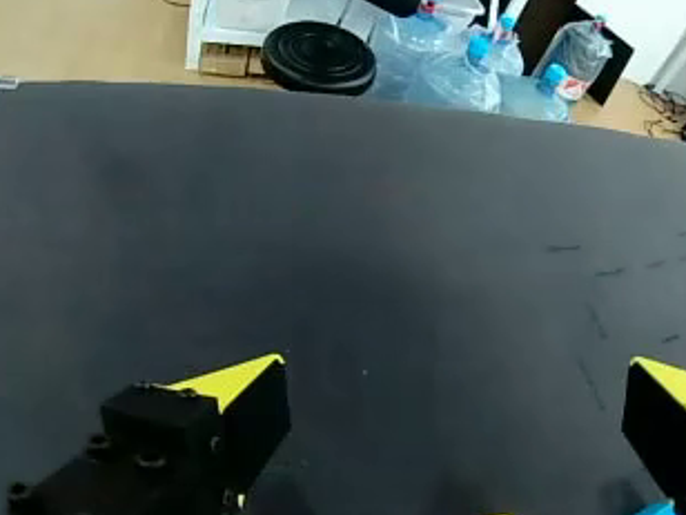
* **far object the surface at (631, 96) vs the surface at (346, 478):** surface at (631, 96)
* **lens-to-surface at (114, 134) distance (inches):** 14
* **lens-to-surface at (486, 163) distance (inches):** 17
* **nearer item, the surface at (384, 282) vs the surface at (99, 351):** surface at (99, 351)
